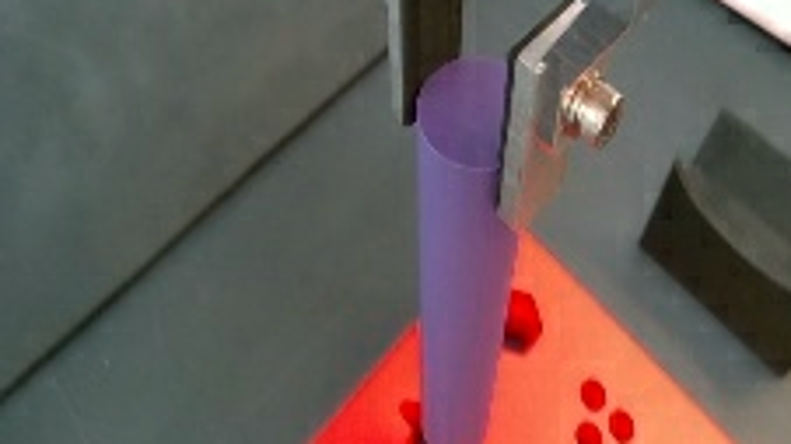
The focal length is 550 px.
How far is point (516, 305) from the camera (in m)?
0.353
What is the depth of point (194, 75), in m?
0.403
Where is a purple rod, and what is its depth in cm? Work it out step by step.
Location: (467, 253)
Edges: (420, 261), (511, 259)
Apparent size = sqrt((511 - 420)^2 + (261 - 259)^2) = 91 px
Physical size ≈ 3.0 cm
Distance = focal length * physical size / apparent size = 550 * 3.0 / 91 = 18.1 cm
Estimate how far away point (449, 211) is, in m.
0.156
